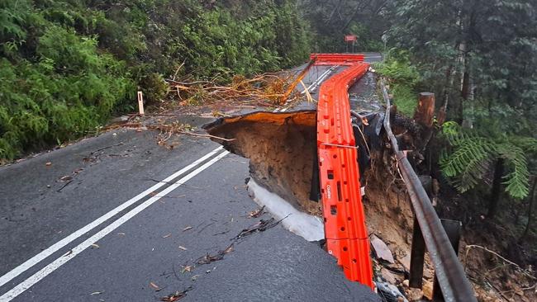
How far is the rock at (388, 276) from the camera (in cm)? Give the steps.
Edges: (380, 270), (396, 281)
True size ≈ 26.4 cm
Size in the image = √((396 − 380)² + (281 − 270)²) = 19 px
Focal length ≈ 380 px
Distance = focal length × true size / size in the image = 380 × 26.4 / 19 = 528.0 cm
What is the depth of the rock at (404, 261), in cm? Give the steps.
Edges: (407, 253), (407, 271)
True size ≈ 31.5 cm
Size in the image = 271 − 253 = 18 px
Distance = focal length × true size / size in the image = 380 × 31.5 / 18 = 665.0 cm
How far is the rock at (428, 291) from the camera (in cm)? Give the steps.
Edges: (429, 280), (428, 299)
True size ≈ 28.1 cm
Size in the image = √((429 − 428)² + (299 − 280)²) = 19 px
Distance = focal length × true size / size in the image = 380 × 28.1 / 19 = 562.0 cm
